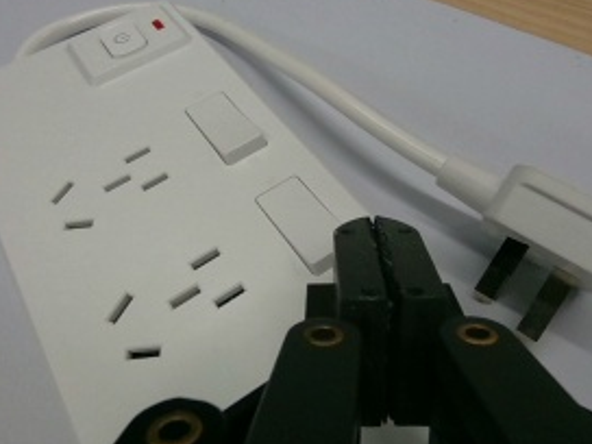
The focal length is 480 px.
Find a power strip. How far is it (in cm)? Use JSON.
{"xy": [168, 205], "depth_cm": 13.0}
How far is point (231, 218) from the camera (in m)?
0.126
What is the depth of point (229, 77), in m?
0.157
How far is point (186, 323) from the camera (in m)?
0.111
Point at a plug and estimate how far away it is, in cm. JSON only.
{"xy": [562, 231], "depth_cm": 11.1}
